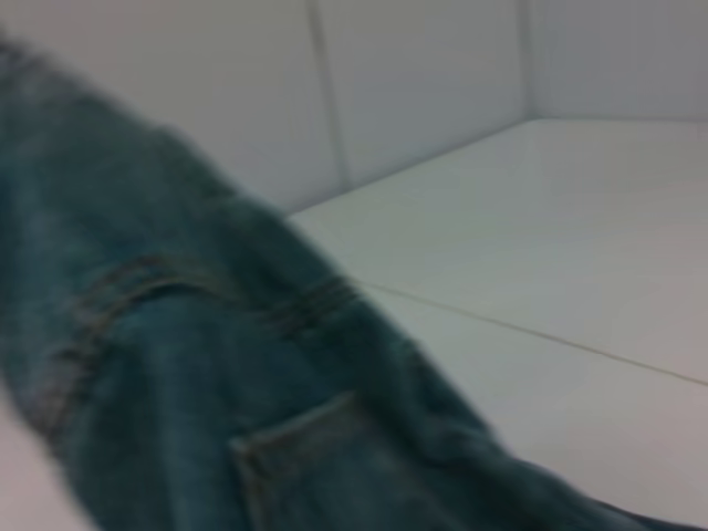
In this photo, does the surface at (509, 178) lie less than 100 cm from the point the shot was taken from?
yes

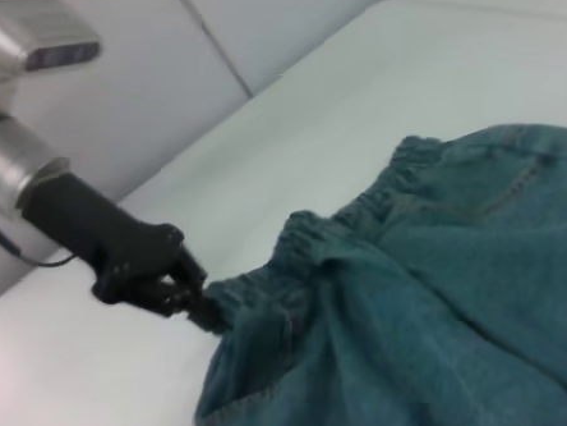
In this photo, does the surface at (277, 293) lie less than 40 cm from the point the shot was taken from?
no

